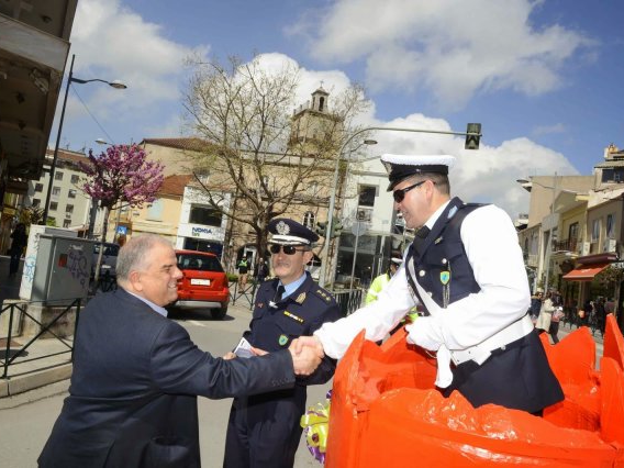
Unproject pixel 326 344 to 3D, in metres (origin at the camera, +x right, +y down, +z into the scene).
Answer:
(0.07, 0.50, 2.34)

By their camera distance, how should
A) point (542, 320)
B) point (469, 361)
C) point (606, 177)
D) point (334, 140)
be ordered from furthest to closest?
point (606, 177)
point (334, 140)
point (542, 320)
point (469, 361)

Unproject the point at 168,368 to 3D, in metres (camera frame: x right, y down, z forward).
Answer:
(-0.57, 0.54, 2.06)

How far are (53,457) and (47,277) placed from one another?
723 centimetres

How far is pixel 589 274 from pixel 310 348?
101ft

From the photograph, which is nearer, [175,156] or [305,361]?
[305,361]

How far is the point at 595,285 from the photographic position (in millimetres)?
28116

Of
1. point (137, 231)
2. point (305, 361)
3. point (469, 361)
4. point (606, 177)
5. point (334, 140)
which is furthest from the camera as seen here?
point (137, 231)

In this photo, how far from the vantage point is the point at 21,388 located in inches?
233

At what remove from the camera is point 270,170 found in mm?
32029

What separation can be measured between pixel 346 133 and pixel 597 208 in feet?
54.7

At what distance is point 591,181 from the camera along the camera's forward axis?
42.1 metres

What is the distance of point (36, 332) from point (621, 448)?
812 centimetres

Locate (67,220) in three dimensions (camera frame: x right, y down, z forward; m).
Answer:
(-37.10, -2.10, 78.53)

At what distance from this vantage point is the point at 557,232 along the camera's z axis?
38.8 m

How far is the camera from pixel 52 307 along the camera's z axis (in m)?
8.04

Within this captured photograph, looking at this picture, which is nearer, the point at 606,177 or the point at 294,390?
the point at 294,390

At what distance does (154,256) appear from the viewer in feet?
7.68

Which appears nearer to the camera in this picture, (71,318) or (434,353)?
(434,353)

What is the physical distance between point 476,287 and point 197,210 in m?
41.0

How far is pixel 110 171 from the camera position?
21779 millimetres

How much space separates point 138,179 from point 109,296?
22915mm

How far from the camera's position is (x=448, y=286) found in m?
1.91
